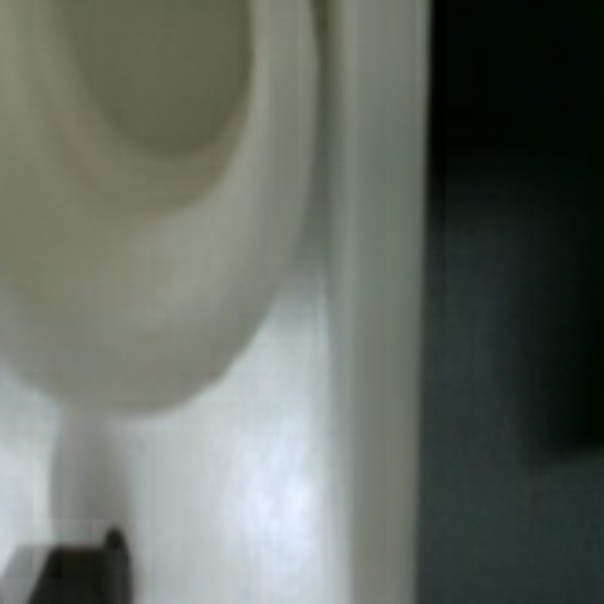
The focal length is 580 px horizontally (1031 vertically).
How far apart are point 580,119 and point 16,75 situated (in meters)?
0.075

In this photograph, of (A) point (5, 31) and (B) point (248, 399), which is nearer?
(A) point (5, 31)

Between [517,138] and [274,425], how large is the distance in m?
0.045

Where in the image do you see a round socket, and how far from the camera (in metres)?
(145,93), 0.079 metres

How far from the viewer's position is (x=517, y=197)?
0.085 meters

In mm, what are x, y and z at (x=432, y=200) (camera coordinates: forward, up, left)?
(85, 8, -19)

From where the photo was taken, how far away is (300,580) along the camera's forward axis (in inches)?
3.93

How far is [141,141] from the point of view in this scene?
8.1 cm

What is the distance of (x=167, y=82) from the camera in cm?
7.9

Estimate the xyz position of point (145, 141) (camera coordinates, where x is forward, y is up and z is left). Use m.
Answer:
(0.081, 0.012, 0.021)

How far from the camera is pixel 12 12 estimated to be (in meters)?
0.072

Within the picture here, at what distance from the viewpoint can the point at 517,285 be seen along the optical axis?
0.291 feet

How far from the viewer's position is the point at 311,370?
0.092m

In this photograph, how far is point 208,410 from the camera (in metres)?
0.091

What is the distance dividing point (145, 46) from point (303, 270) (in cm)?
2.8

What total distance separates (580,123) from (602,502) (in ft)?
0.132

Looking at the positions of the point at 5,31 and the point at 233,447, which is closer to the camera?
the point at 5,31
